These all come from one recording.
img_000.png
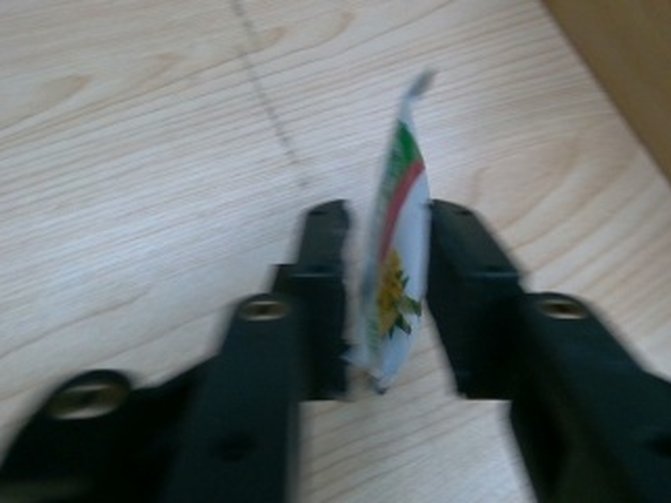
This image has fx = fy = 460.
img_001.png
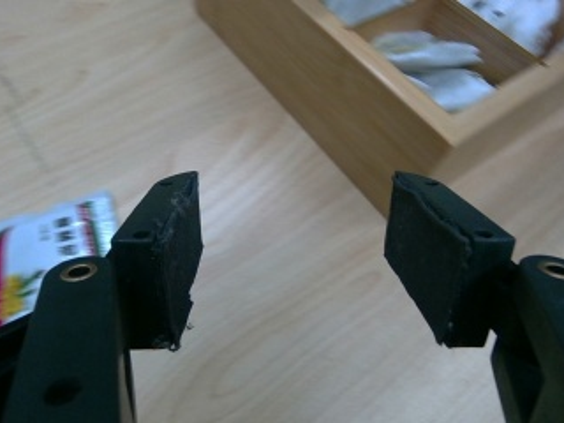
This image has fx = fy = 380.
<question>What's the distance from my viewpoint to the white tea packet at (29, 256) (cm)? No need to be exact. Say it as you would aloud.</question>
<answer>nineteen centimetres</answer>
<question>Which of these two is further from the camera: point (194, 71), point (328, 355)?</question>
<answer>point (194, 71)</answer>
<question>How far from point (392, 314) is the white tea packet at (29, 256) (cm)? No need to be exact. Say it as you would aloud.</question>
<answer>nineteen centimetres</answer>
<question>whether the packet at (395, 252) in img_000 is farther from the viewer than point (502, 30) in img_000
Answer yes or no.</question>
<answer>no</answer>
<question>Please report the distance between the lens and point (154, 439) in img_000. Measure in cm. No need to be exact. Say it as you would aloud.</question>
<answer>six centimetres</answer>
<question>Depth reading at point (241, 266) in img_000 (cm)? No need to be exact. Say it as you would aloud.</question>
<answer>sixteen centimetres</answer>
